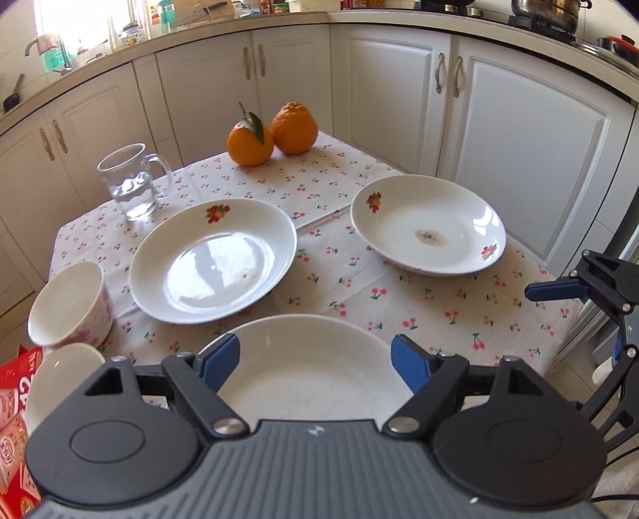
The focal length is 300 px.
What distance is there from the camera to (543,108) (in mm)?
543

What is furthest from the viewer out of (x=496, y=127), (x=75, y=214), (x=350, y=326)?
(x=75, y=214)

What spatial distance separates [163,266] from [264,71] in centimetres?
107.8

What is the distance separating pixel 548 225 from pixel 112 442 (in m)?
1.03

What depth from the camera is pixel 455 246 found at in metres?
0.32

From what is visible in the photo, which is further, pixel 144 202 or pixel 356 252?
pixel 144 202

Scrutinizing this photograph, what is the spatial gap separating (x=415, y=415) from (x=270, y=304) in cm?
22.7

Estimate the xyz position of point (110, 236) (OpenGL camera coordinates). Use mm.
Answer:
(-311, 49, -369)

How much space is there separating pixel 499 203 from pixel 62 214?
162.9cm

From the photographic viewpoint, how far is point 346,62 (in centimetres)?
106.9

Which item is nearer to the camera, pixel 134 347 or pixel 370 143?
pixel 134 347

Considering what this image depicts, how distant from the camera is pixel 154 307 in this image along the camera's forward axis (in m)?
0.25

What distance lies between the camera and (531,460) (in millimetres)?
39

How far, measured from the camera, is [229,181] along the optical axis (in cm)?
44.6

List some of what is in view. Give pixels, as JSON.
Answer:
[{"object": "glass mug", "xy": [131, 182]}]

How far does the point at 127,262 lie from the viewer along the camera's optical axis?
328 millimetres

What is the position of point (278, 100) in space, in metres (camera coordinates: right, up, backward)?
(-0.165, 0.738, -1.150)

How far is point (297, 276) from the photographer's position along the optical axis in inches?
11.90
